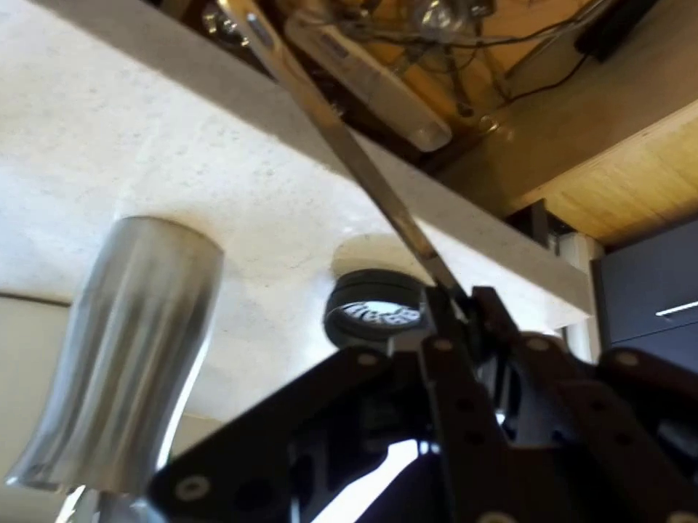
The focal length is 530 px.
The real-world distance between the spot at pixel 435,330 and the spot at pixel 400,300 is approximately 20.1 centimeters.
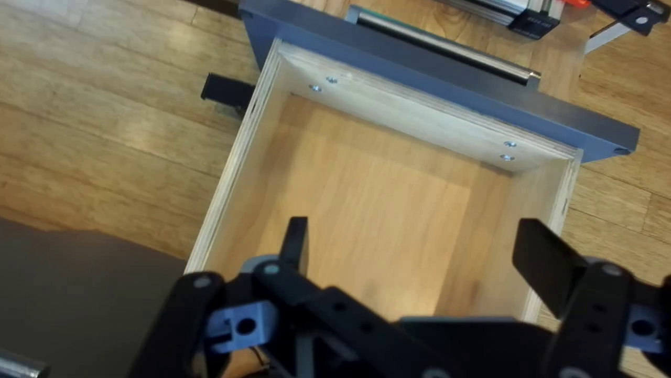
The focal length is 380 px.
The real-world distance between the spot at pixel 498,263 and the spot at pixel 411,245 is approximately 7.8 centimeters.
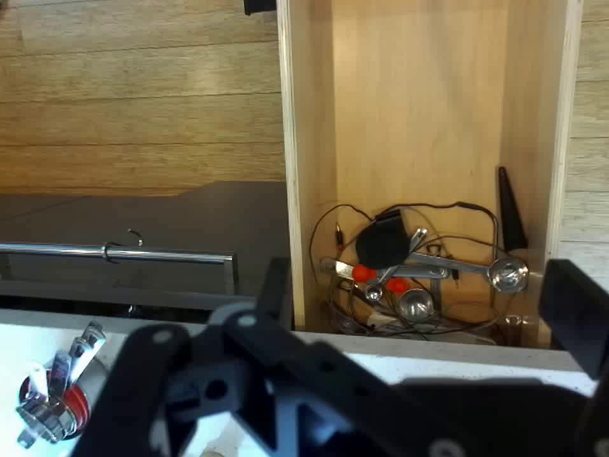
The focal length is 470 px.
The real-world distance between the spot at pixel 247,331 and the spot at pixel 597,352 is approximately 9.6 centimeters.
